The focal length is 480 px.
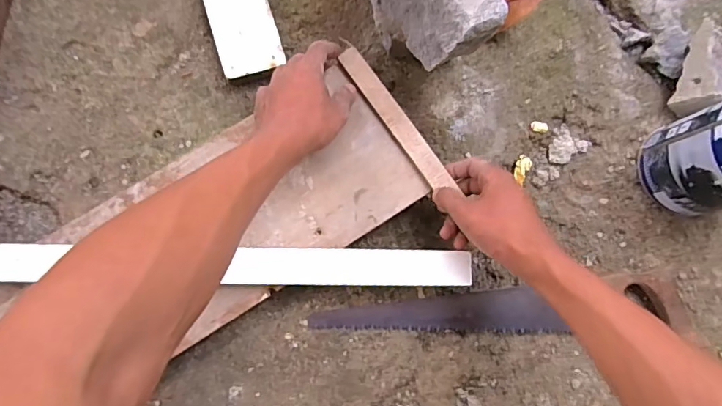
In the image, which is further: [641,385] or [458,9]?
[458,9]

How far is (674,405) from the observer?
293mm

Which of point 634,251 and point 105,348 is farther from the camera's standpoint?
point 634,251

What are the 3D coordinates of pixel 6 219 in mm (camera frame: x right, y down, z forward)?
(-378, 18, 509)

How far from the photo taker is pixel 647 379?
12.18 inches

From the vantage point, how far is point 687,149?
491 mm

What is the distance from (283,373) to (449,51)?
35.8cm

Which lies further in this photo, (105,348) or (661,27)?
(661,27)

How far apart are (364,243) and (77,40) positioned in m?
0.38

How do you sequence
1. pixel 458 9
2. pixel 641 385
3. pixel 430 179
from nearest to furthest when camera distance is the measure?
pixel 641 385 → pixel 458 9 → pixel 430 179

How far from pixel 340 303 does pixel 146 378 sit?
301 millimetres

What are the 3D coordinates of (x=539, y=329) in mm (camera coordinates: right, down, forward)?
(198, 140, 531)

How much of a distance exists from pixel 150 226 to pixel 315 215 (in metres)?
0.25

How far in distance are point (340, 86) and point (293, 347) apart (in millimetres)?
278

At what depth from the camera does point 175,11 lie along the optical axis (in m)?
0.53

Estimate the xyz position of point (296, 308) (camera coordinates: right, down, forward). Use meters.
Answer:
(-0.069, 0.112, 0.508)

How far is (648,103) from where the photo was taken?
1.891 ft

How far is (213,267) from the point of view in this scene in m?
0.28

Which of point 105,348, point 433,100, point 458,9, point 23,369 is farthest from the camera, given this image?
point 433,100

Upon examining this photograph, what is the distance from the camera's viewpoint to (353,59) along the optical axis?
0.51 meters

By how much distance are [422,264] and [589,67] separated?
324 mm

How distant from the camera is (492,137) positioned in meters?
0.55

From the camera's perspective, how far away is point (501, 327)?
52.7 cm
